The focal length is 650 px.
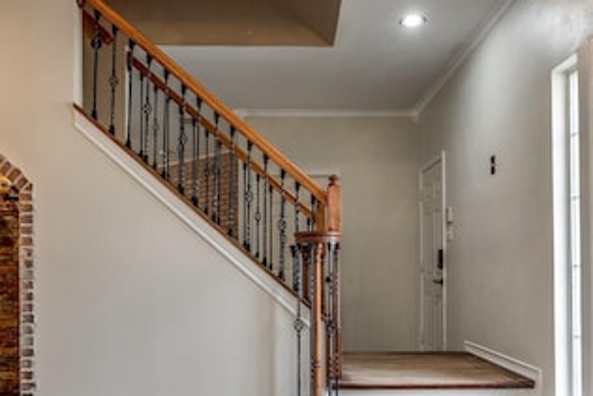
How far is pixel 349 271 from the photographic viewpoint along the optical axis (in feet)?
23.1

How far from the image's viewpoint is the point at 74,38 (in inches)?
161

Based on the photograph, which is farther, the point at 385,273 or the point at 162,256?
the point at 385,273

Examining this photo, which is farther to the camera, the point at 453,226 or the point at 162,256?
the point at 453,226

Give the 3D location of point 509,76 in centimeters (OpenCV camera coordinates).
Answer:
(139, -78, 438)

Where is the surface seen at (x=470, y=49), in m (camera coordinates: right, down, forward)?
(1.36, -1.14, 5.27)

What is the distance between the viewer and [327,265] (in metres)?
4.02

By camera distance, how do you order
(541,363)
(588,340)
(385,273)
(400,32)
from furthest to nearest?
(385,273) > (400,32) > (541,363) > (588,340)

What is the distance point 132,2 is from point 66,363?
296cm

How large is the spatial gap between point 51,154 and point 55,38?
0.70 metres

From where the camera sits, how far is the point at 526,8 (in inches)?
162

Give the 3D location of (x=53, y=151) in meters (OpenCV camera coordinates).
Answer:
(-1.47, -0.27, 4.00)

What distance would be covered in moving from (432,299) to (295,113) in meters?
2.48

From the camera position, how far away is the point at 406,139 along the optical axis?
285 inches

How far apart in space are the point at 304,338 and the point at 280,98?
11.1 ft

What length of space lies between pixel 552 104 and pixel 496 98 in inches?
39.7

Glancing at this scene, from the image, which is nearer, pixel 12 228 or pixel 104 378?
pixel 104 378

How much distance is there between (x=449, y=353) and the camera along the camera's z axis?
212 inches

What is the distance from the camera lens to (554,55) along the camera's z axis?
12.0 ft

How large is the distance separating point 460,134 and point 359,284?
2.20m

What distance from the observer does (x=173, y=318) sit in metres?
3.88

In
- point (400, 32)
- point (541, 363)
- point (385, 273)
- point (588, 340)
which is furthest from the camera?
point (385, 273)

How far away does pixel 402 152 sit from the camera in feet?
23.7
